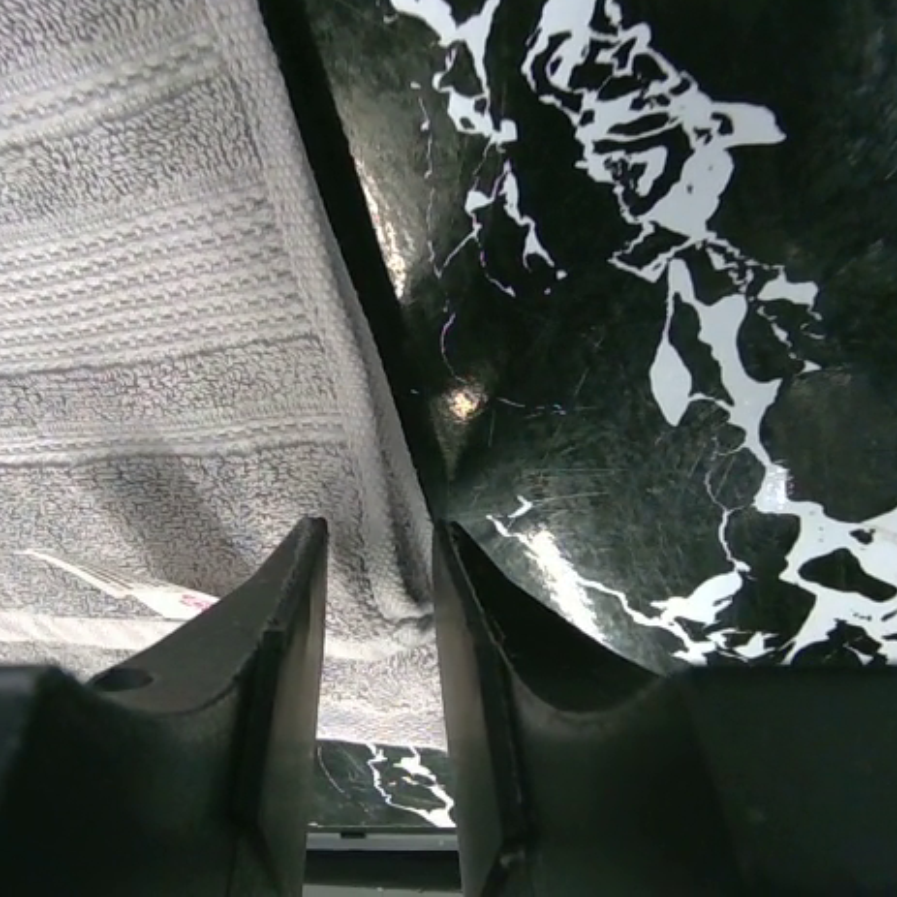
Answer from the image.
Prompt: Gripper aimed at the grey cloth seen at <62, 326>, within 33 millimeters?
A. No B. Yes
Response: A.

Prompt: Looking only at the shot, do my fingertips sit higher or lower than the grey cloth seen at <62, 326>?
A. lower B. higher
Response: A.

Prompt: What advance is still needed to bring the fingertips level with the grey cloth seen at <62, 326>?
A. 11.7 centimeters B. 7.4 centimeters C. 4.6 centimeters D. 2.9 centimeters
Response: D.

